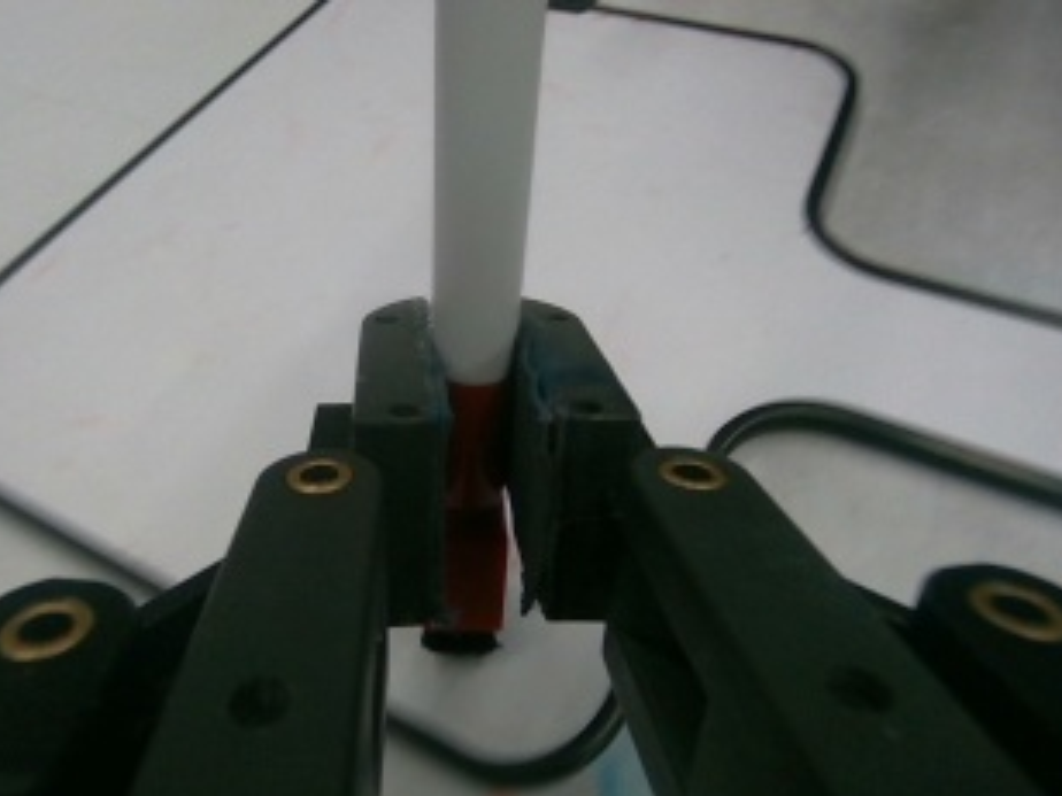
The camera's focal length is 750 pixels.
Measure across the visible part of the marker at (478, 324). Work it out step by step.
Real span: about 1.0 cm
Opposite edges: (431, 324), (514, 325)
Span in the image = sqrt((514 - 431)^2 + (325 - 324)^2) = 83 px
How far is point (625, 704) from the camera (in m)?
0.080
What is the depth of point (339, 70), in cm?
21.6
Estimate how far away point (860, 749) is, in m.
0.045
